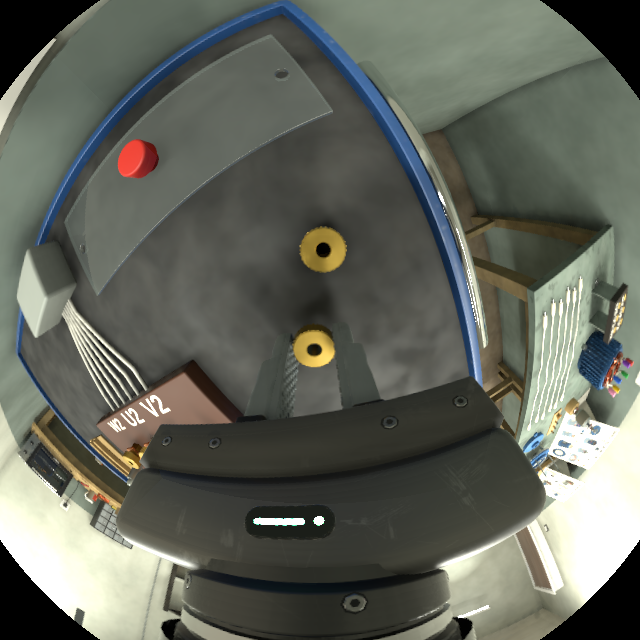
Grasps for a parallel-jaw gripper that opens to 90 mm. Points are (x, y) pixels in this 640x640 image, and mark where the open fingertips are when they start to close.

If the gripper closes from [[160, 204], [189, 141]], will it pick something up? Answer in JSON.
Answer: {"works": false, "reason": "misses"}

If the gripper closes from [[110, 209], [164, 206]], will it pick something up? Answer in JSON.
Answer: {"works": false, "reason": "misses"}

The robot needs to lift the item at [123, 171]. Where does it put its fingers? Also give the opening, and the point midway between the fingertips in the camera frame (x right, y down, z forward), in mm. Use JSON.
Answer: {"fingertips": [[138, 193], [162, 131]], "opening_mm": 47, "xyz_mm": [-117, -109, 104]}

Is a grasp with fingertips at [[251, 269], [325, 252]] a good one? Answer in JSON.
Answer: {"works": false, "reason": "finger_hits_object"}

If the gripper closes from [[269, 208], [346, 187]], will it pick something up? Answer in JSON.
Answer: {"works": false, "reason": "misses"}

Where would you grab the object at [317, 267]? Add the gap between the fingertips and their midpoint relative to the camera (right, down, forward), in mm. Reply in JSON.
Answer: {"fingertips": [[285, 259], [360, 238]], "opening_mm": 48, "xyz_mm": [2, -44, 139]}

